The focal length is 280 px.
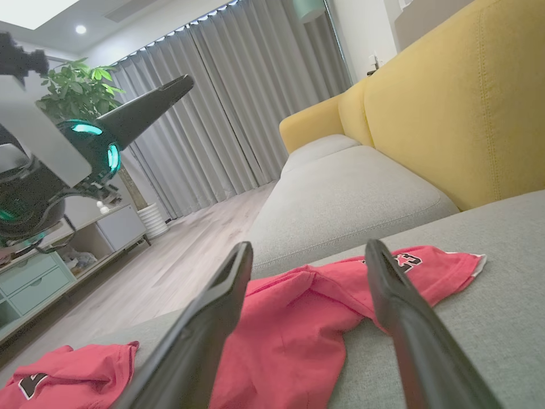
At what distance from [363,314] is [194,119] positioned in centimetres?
380.8

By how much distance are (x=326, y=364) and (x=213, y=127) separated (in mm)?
3747

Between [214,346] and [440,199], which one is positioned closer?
[214,346]

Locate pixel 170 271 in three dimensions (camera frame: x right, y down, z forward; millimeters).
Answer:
(-698, 468, 1993)

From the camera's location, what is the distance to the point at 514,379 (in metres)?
0.162

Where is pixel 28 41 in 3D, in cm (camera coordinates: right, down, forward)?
(-237.1, -158.4, 299.9)

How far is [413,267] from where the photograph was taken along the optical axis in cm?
26.9

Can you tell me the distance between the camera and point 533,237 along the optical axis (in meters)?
0.284

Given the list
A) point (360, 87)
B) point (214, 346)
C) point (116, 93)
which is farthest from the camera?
point (116, 93)

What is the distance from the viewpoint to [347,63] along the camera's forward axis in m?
3.150

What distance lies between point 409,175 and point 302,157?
1.269 meters

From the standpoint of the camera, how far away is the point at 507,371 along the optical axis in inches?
6.64

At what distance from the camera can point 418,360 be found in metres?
0.057

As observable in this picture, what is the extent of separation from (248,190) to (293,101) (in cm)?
125.1

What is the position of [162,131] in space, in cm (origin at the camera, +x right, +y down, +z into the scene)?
(-137.8, -91.7, 381.0)

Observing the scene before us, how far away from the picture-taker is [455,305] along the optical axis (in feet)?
0.788

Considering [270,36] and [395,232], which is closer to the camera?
[395,232]

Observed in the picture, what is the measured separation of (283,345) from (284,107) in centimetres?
357.0

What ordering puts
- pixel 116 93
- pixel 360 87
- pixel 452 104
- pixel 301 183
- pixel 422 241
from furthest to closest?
1. pixel 116 93
2. pixel 360 87
3. pixel 301 183
4. pixel 452 104
5. pixel 422 241

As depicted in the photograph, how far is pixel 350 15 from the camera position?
232.9cm

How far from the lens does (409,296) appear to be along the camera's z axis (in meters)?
0.070

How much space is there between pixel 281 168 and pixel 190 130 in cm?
123.3

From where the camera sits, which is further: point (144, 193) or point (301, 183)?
point (144, 193)
